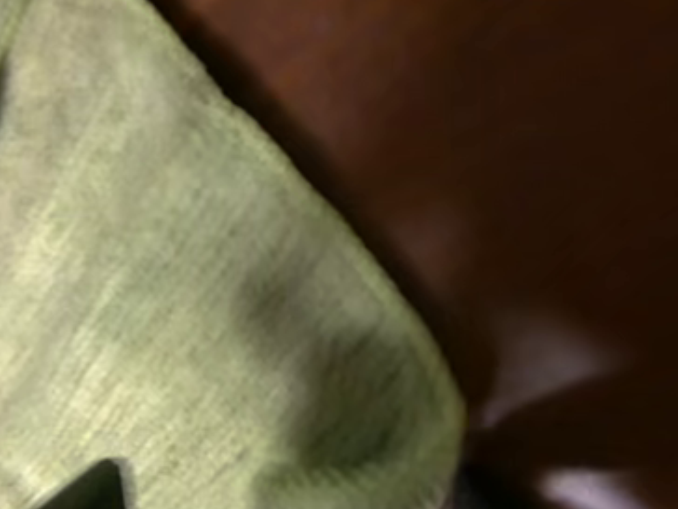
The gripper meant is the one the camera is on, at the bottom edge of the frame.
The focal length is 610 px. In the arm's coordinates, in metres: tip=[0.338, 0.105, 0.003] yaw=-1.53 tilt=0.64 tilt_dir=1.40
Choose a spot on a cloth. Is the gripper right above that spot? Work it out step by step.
Cloth: at (101, 295)
Spot straight below the gripper: (283, 504)
Gap right in the picture: about -0.065 m
Gap up in the picture: about 0.017 m
Picture right, in the arm's axes = (cos(yaw), sin(yaw)) = (cos(-1.53), sin(-1.53)) = (0.041, -0.999)
Picture up, in the arm's axes = (-sin(yaw), cos(yaw)) = (0.999, 0.041)
Move = gap right * picture right + gap up * picture up = -0.065 * (0.041, -0.999) + 0.017 * (0.999, 0.041) = (0.014, 0.066) m
New position = tip + move = (0.338, 0.105) + (0.014, 0.066) = (0.352, 0.171) m
Length of the move = sqrt(0.014^2 + 0.066^2) = 0.067 m
Lined up (within 0.02 m)? 0.067 >= 0.02, so no
